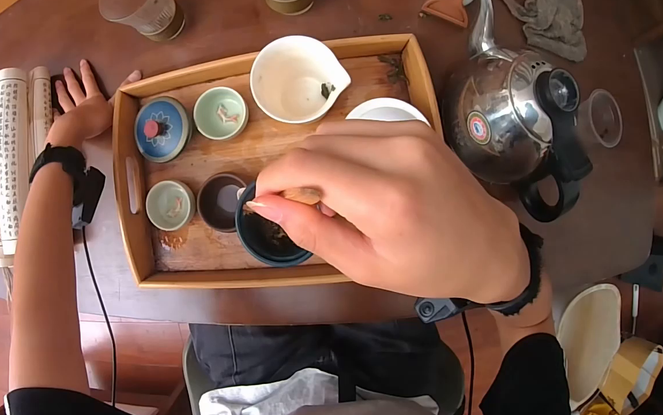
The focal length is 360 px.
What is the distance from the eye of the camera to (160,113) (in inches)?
13.62

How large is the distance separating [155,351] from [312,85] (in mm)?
1099

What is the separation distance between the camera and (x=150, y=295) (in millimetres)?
410

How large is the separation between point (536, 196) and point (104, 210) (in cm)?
54.1

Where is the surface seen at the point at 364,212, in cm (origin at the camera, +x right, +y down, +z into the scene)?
(1.3, 0.2, 13.4)

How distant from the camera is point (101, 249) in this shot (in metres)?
0.417

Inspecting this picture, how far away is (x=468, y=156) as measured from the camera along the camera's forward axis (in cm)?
35.5

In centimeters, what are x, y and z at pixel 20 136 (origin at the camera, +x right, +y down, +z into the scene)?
(-41.0, -10.1, 33.4)

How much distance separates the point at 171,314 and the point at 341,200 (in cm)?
37.5

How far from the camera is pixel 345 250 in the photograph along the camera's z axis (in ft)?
0.526

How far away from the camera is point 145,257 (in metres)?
0.380

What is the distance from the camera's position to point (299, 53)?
1.014 ft

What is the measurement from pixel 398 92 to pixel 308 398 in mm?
400

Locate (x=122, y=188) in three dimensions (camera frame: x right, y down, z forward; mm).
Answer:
(-238, -22, 356)

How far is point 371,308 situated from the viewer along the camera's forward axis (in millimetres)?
492

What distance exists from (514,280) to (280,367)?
409 mm

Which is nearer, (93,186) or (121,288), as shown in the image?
(93,186)

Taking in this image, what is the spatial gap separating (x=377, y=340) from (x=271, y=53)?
38.7 cm

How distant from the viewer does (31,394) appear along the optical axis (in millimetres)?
162
